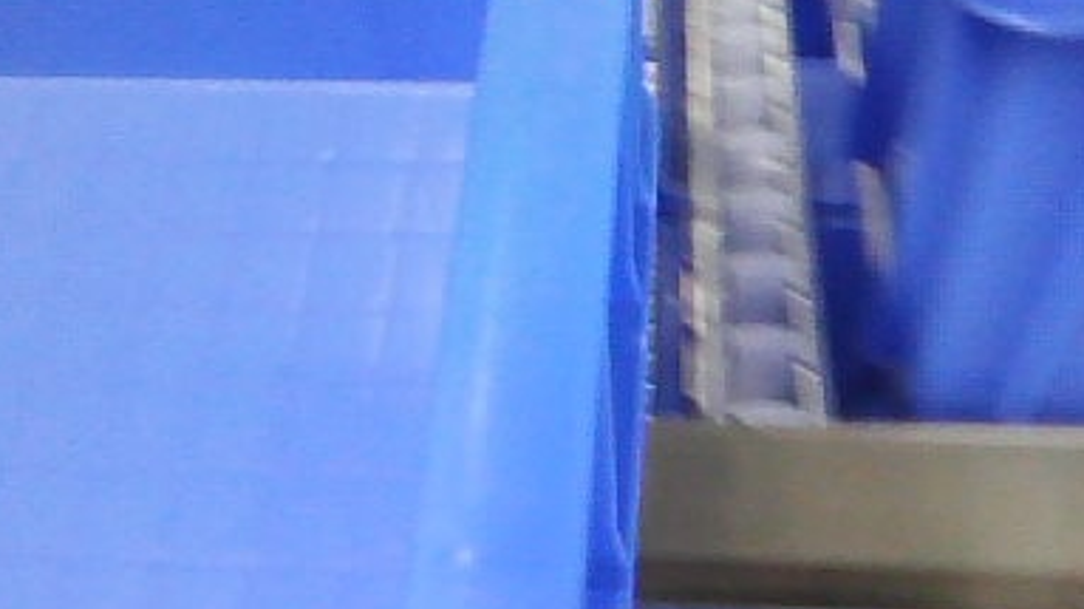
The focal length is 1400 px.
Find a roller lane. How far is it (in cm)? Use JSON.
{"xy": [745, 151], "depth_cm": 50.8}
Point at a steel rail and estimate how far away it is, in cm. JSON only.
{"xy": [989, 531], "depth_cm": 42.0}
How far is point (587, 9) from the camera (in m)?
0.16
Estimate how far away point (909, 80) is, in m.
0.36
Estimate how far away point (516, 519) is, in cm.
10.8
